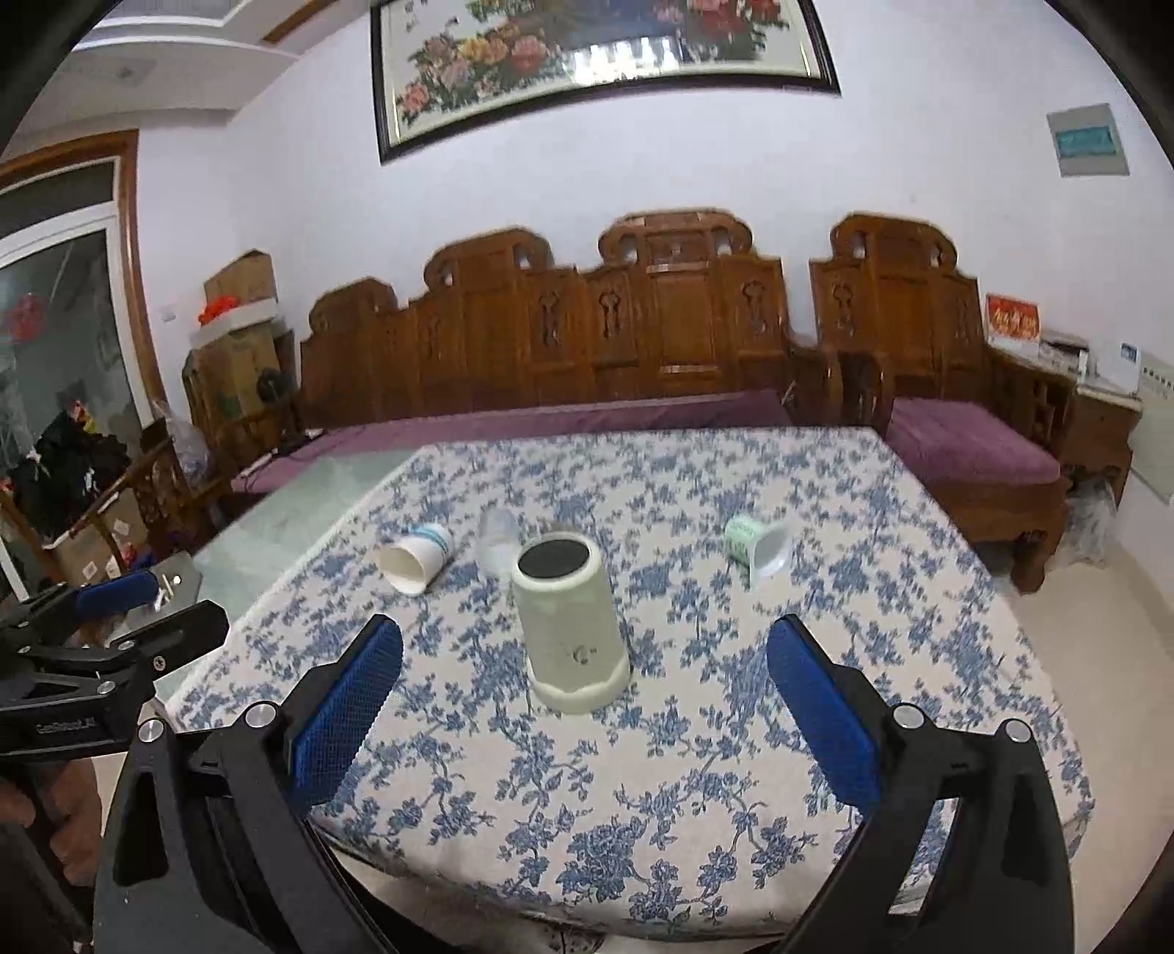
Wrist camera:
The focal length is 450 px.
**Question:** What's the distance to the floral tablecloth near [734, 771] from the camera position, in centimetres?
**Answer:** Looks like 27.7 cm.

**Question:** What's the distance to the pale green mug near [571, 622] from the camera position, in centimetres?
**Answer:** Looks like 31.3 cm.

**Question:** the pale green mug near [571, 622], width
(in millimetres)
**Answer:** Best guess: 71 mm.

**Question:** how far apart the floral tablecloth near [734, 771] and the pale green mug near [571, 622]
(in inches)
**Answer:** My estimate is 6.7 in.

